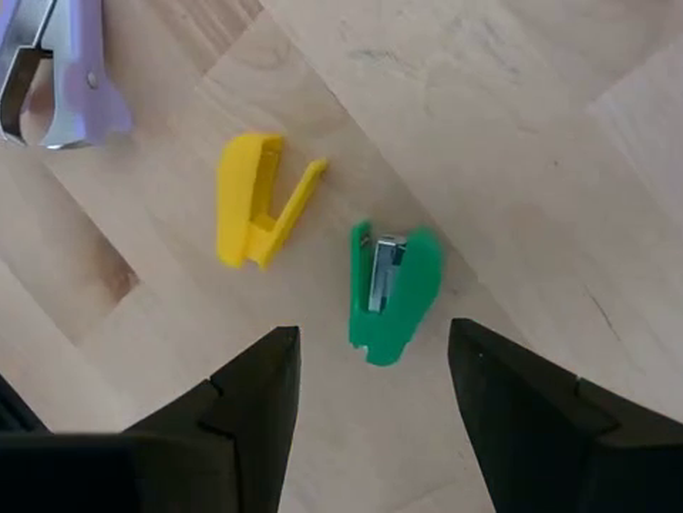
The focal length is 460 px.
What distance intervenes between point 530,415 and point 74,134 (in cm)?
13.4

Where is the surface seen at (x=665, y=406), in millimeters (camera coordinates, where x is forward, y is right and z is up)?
(133, 93, -43)

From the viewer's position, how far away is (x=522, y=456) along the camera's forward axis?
0.074 m

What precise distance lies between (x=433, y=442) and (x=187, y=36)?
15.0 cm

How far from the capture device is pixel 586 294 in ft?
0.427

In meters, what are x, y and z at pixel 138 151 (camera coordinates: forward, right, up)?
(0.151, -0.067, 0.035)

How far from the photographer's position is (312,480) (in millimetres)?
171

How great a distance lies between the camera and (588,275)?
0.422ft

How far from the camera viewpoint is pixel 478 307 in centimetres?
13.9

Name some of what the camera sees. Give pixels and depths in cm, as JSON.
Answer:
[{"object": "green stapler remover", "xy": [392, 289], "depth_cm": 12.9}, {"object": "yellow remover", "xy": [259, 200], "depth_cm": 13.2}]

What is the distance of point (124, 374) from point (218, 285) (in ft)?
0.199

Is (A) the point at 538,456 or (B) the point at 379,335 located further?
(B) the point at 379,335

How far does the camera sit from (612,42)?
113 mm

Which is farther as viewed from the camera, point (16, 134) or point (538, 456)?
point (16, 134)

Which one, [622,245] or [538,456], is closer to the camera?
[538,456]

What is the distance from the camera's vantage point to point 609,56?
11.4cm

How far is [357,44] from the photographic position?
127 mm

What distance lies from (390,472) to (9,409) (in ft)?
0.563
